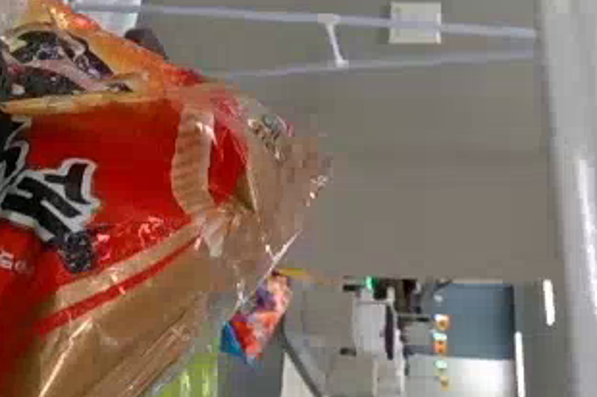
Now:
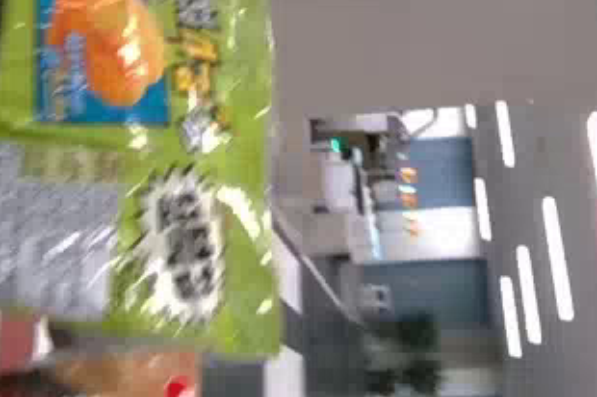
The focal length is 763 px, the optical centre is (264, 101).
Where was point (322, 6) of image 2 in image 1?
[356, 173]
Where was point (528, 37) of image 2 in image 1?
hidden
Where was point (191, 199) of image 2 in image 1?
out of view
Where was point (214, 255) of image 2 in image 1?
out of view
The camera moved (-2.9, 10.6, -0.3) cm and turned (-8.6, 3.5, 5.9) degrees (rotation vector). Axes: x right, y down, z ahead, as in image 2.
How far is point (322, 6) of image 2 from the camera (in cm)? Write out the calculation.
Match in image 1: (356, 173)
Lens distortion: small
Without the rotation = (356, 173) rotated by (8.6, -3.5, -5.9) degrees = (310, 51)
Shift in y = 51 - 6 = 45 px
Pixels from centre = 51 - 101 = -50 px
Depth = (focal length * move down - pixels from centre * move ahead) / shift = (763 * 10.6 - (-50) * (-0.3)) / 45 = (8087.8 - 15) / 45 = 8072.8 / 45 = 179.4 cm
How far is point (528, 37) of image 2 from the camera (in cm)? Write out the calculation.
Match in image 1: hidden, so can't triangulate
Depth: about 191.4 cm
